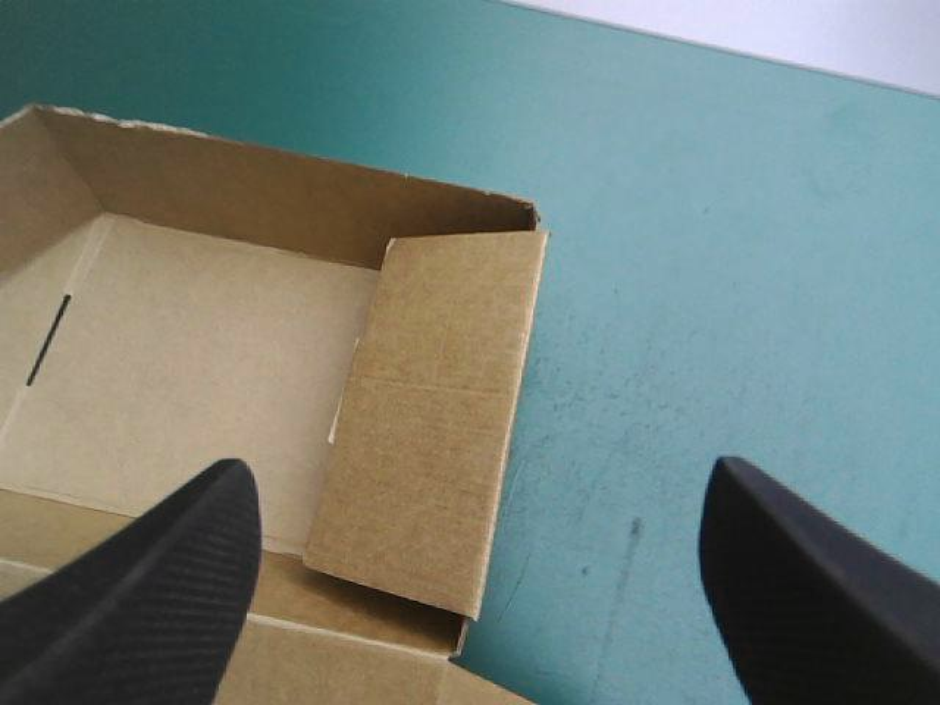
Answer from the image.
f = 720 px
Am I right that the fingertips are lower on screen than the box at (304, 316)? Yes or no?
Yes
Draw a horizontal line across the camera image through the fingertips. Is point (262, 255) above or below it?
Above
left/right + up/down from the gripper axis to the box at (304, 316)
10.4 cm left, 8.5 cm down
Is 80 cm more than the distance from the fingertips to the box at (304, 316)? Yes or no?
Yes
